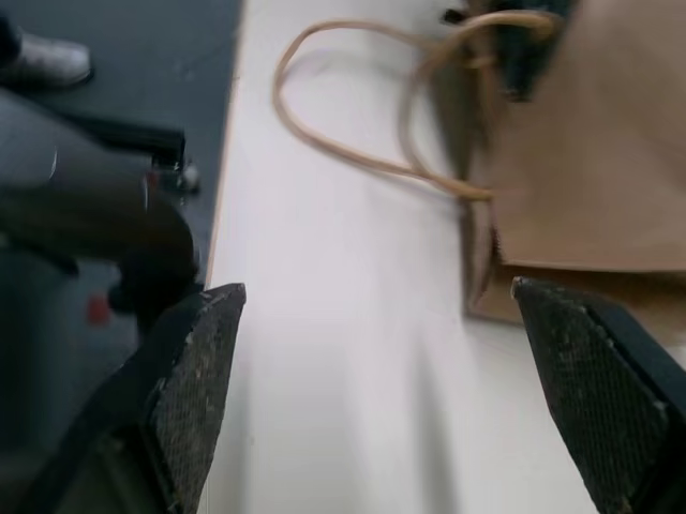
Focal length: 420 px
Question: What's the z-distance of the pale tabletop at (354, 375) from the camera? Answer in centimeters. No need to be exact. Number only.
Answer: 17

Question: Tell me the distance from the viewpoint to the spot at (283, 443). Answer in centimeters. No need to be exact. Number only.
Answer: 15

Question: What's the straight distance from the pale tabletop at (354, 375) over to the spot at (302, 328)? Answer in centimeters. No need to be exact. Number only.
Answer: 3

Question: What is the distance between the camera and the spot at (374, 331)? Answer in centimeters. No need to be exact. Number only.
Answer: 18

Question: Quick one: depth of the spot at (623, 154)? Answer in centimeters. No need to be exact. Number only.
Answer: 18

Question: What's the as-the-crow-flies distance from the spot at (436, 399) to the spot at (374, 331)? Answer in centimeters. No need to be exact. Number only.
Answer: 4

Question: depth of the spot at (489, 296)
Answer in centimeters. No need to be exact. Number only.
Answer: 19

